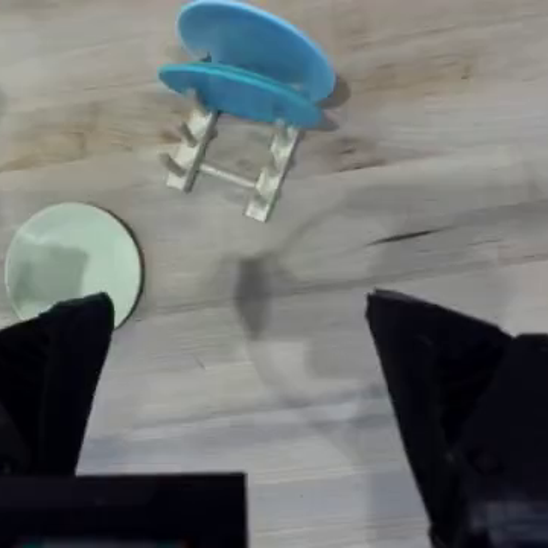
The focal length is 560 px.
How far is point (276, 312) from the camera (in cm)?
44.3
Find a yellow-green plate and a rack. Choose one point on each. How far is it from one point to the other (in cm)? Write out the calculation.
Yellow-green plate: at (72, 262), depth: about 45.7 cm
Rack: at (233, 152), depth: about 44.7 cm
Difference in the image plane: about 15.9 cm
Depth difference = 45.7 - 44.7 = 1.0 cm
Straight-line distance = sqrt(difference in the image plane^2 + depth difference^2) = sqrt(15.9^2 + 1.0^2) = 15.9 cm
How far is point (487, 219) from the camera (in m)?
0.424
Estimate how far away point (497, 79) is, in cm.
42.4
